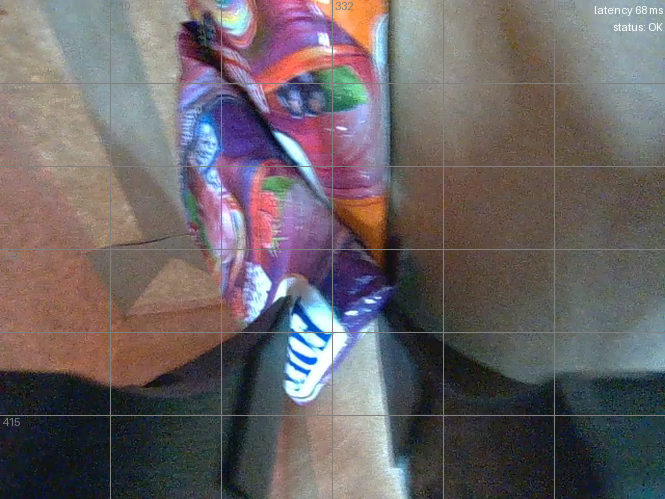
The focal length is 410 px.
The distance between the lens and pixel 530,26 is 6.8 cm.
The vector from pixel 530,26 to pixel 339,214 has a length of 6.8 cm.
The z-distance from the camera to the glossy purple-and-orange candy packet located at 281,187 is 12.5 cm.
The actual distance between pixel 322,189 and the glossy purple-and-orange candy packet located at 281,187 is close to 1.4 cm.
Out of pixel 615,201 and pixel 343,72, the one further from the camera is pixel 343,72.
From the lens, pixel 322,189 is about 12.0 cm away.
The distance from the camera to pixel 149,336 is 24.5 cm.
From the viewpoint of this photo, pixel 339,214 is 12.2 cm away.
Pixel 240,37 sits 11.1 cm from the camera.
